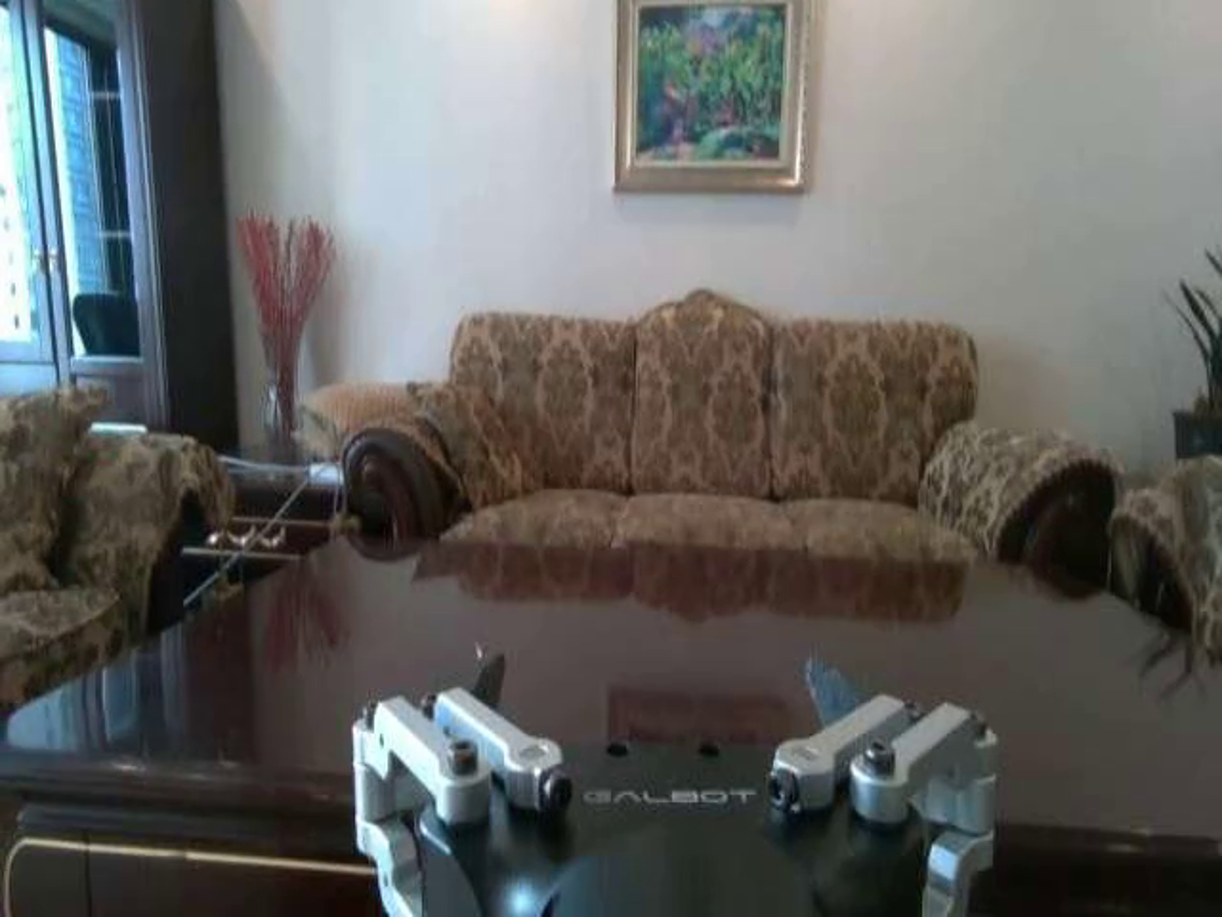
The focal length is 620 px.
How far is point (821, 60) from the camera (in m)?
2.59
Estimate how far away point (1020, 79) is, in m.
2.52
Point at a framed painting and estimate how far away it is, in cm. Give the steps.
Position in the image: (711, 92)
Edge pixels: (617, 96), (806, 96)
Span in the image = 806 - 617 = 189 px
Physical span ≈ 79.4 cm
Distance = focal length · physical span / span in the image = 620 · 79.4 / 189 = 260.5 cm
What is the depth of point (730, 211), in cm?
268.5
